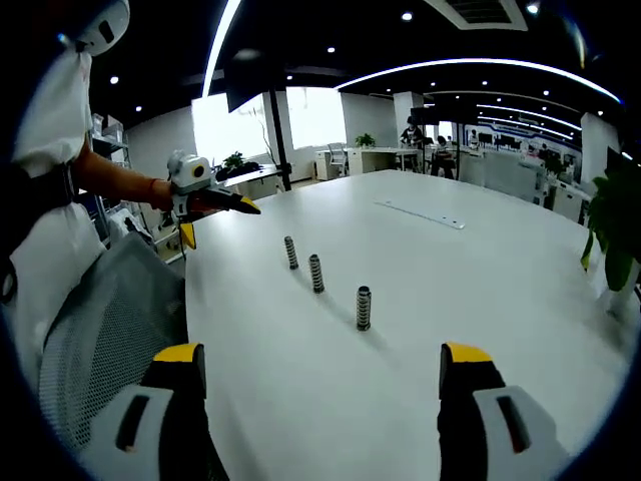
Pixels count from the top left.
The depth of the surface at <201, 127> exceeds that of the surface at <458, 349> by 326.0 centimeters.
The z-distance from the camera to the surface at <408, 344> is 20.5 centimeters.
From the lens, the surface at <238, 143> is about 389.8 centimeters away.
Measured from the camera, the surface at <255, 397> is 16.6 centimeters away.
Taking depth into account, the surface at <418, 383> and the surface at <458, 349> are 11.3 centimeters apart.
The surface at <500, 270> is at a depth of 27.9 centimeters.
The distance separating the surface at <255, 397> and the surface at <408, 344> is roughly 17.2 centimeters.
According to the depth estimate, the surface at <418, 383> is 16.0 centimeters from the camera.
